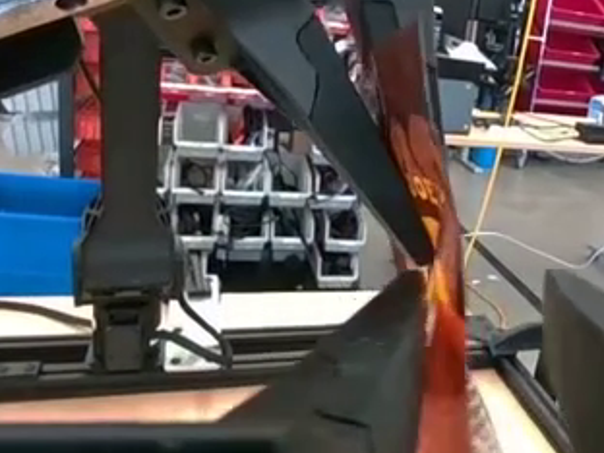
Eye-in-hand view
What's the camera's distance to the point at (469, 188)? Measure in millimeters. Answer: about 4074 millimeters
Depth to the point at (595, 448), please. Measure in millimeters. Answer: about 77 millimeters
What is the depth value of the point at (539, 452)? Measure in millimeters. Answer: about 527 millimeters
